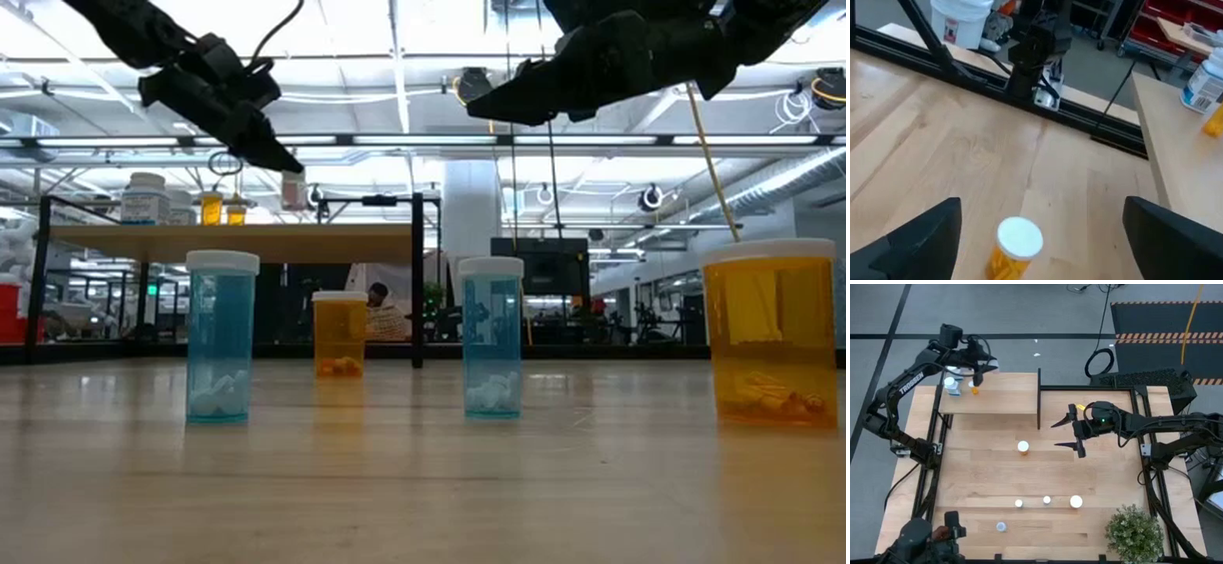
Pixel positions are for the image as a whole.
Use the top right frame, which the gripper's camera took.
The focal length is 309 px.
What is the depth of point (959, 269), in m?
0.32
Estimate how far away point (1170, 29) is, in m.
2.36
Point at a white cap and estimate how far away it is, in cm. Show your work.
Pixel: (1014, 251)
Edge pixels: (996, 238), (1042, 238)
Span in pixels = 1042 − 996 = 46 px
Physical span ≈ 4.4 cm
Distance = focal length × physical span / span in pixels = 309 × 4.4 / 46 = 29.6 cm
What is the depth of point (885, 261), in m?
0.06
